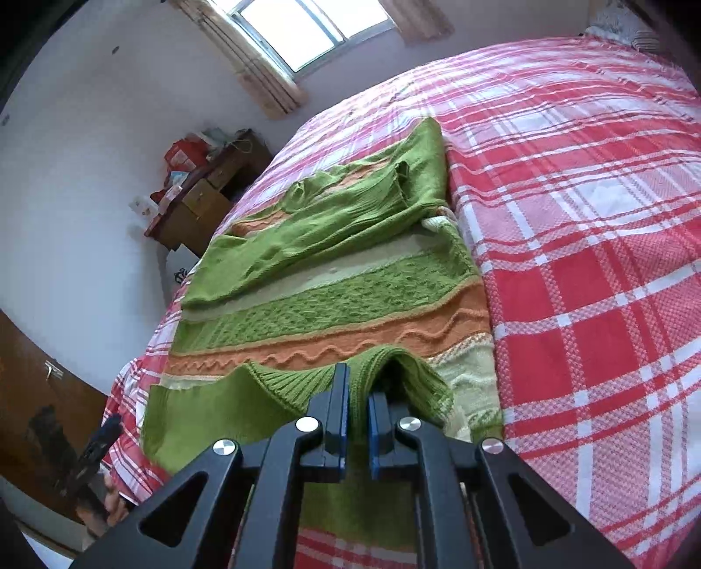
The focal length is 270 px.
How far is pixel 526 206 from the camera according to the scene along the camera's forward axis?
140 millimetres

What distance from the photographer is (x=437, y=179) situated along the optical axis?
0.18 meters

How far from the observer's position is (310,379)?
0.12m

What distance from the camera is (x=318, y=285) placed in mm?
211

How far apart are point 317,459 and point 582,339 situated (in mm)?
115

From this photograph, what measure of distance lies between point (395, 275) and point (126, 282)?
193.8cm

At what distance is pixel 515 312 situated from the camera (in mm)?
111

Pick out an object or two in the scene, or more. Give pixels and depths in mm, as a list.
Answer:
- green knitted sweater (332, 280): 204 mm

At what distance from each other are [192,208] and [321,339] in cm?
165.2

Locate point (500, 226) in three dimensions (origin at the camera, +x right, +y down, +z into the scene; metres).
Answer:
(0.091, -0.045, 0.143)

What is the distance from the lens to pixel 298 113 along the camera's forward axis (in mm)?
1720

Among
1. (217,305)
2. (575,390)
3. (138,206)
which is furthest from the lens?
(138,206)

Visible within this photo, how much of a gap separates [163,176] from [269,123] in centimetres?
98.0

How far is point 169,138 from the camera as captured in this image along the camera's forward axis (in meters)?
1.64

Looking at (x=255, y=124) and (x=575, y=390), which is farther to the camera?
(x=255, y=124)

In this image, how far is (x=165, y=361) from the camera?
33.3 cm

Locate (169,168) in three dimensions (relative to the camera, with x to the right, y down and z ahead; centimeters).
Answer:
(-149.7, -108.5, 163.6)

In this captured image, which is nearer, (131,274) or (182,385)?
(182,385)
